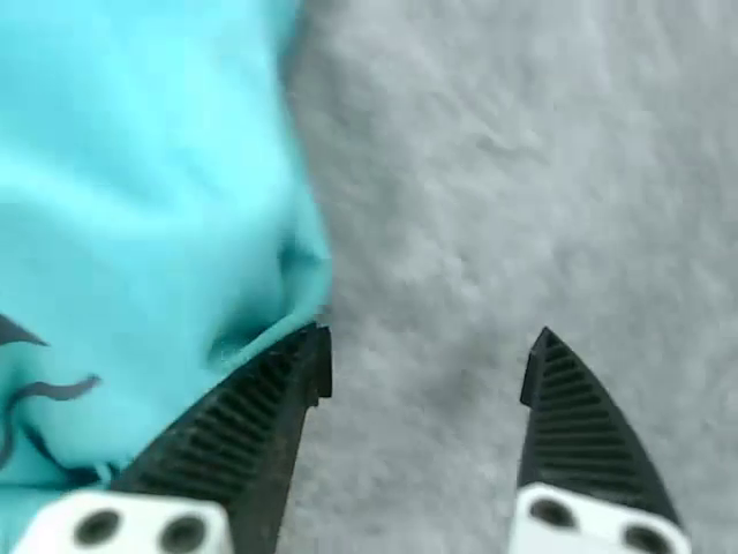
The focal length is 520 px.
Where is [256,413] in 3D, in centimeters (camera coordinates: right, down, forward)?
(-2.0, 2.7, 10.0)

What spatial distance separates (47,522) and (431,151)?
11.2 centimetres

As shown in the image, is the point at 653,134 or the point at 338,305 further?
the point at 338,305

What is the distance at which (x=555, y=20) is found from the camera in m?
0.124

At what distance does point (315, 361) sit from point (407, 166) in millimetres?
57

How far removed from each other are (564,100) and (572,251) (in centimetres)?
4.1

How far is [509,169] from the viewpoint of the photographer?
5.49 inches

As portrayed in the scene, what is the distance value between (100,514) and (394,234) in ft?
0.323

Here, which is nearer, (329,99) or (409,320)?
(329,99)

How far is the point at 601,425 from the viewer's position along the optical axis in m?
0.094

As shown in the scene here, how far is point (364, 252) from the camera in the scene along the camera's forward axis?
0.497ft

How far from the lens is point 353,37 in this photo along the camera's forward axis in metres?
0.128

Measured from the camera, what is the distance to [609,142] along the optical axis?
0.136m

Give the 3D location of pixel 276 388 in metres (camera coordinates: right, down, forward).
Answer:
(-0.018, 0.025, 0.110)

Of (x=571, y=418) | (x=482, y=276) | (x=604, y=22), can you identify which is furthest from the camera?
(x=482, y=276)

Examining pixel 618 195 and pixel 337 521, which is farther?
pixel 337 521

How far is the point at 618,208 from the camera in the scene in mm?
142

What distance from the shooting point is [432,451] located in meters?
0.181

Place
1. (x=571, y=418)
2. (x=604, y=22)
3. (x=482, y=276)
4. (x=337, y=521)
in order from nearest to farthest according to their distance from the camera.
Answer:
(x=571, y=418)
(x=604, y=22)
(x=482, y=276)
(x=337, y=521)

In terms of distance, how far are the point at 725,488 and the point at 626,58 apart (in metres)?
0.155

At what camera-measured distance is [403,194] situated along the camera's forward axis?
0.472ft

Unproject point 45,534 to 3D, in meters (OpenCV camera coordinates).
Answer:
(-0.043, 0.036, 0.070)

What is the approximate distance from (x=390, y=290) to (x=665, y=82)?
8.9 centimetres
